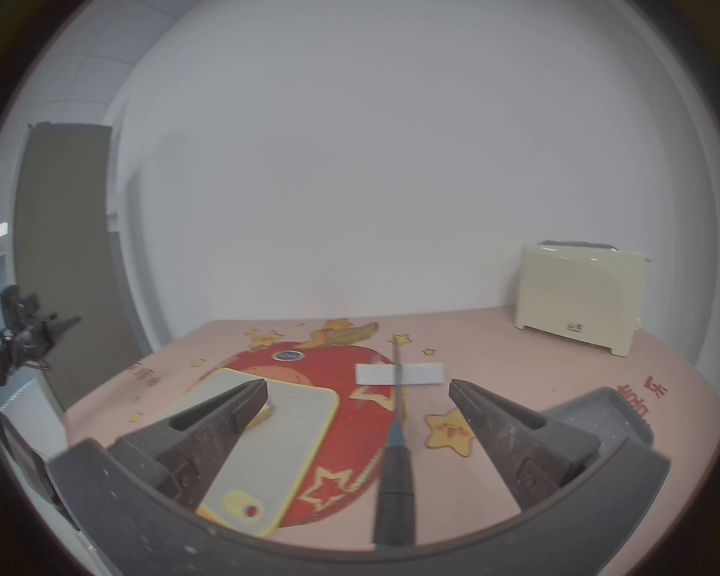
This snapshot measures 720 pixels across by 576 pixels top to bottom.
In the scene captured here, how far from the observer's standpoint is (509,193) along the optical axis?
0.968 feet

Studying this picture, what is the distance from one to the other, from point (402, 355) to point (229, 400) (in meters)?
0.30

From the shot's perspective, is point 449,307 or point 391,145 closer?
point 391,145

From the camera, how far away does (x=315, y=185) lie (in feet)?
1.47

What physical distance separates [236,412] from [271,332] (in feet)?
1.37

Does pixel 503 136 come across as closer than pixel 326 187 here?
Yes

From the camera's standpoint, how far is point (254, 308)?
0.54m

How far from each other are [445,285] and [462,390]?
1.203ft

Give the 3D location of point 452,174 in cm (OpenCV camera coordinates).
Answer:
(18.3, -22.4, 32.8)

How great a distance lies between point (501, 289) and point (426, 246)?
19.2cm

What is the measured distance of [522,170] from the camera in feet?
0.88

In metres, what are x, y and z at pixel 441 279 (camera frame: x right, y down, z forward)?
(0.185, -0.020, 0.415)

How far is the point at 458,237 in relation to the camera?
36.9cm

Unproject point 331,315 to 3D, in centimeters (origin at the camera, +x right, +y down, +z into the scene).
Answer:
(-7.0, 7.0, 49.8)

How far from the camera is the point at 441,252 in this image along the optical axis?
0.39m

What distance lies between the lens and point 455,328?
376 mm

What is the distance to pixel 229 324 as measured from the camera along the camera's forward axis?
0.50 meters

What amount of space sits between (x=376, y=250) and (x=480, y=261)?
231mm

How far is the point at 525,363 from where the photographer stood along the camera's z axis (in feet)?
0.82

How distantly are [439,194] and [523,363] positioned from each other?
0.35 m

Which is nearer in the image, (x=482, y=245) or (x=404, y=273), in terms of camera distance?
(x=482, y=245)
